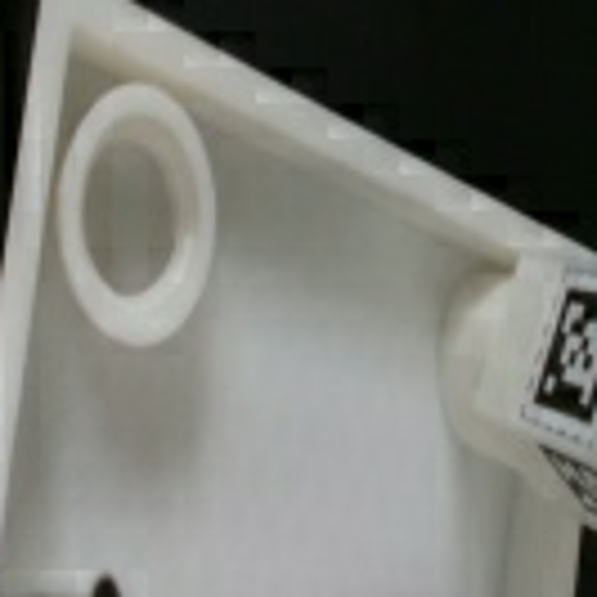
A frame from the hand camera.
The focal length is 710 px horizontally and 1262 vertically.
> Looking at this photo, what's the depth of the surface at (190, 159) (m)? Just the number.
0.169
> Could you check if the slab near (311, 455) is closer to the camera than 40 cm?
Yes.
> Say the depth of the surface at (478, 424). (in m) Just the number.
0.204
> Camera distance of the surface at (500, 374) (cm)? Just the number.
19.4
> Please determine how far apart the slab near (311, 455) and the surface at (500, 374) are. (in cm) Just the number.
5.6
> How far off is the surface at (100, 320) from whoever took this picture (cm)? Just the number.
16.3
